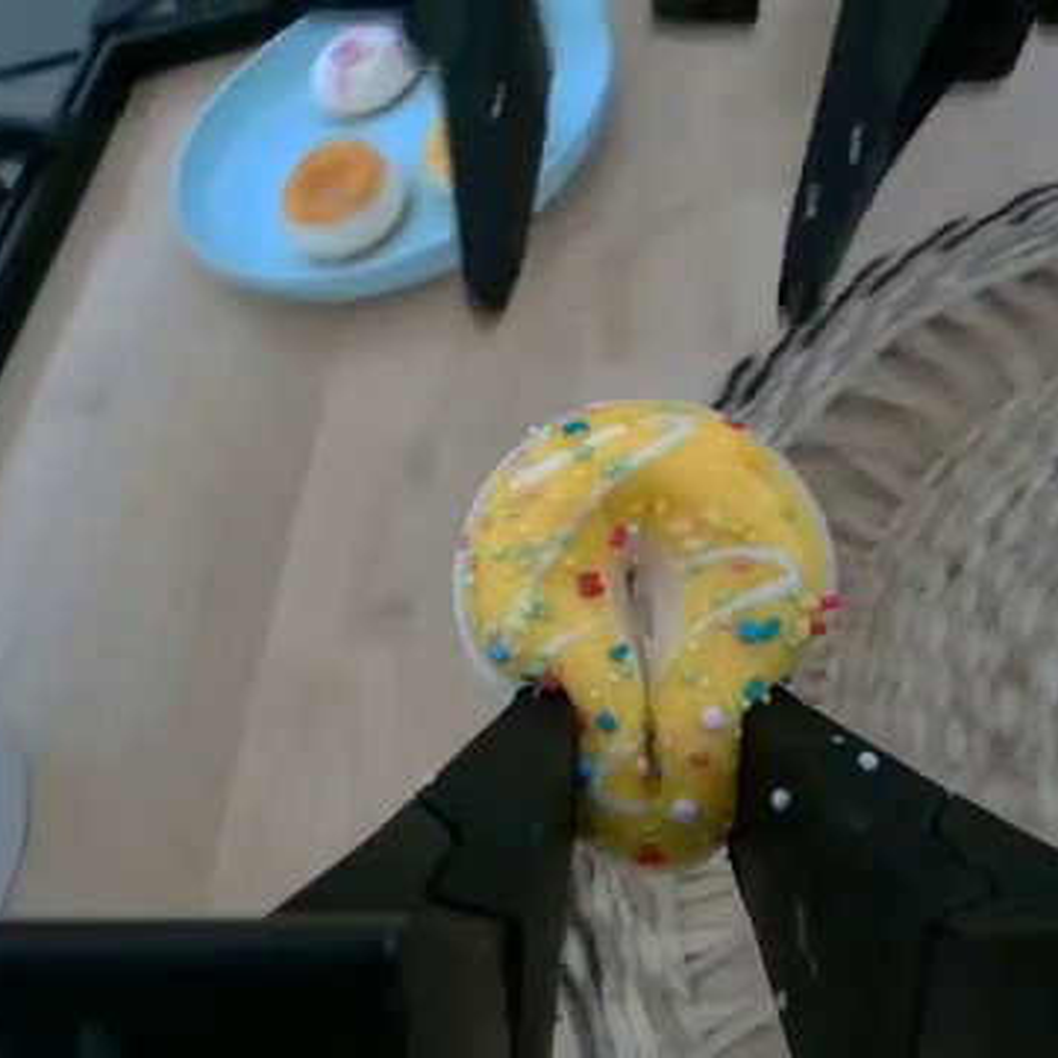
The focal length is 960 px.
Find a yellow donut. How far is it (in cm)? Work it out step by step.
Pixel: (645, 586)
Edge pixels: (466, 537), (767, 683)
Size in the image = sqrt((767 - 466)^2 + (683 - 537)^2) = 335 px
Real size ≈ 3.6 cm
Depth = focal length * real size / size in the image = 960 * 3.6 / 335 = 10.3 cm
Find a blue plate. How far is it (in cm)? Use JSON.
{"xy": [265, 121], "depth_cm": 41.6}
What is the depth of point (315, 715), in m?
0.268
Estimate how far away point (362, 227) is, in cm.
35.0
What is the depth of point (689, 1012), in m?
0.200
